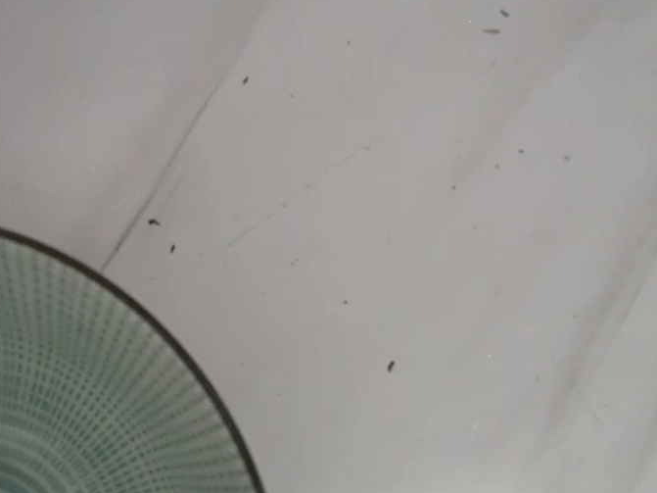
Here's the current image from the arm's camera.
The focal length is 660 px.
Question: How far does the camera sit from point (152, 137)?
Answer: About 6.0 inches

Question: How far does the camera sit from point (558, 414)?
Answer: About 6.5 inches

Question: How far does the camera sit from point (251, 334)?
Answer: About 6.0 inches

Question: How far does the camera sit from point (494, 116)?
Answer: About 6.7 inches

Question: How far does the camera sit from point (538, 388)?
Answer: About 6.5 inches

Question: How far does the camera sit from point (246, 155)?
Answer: About 6.2 inches

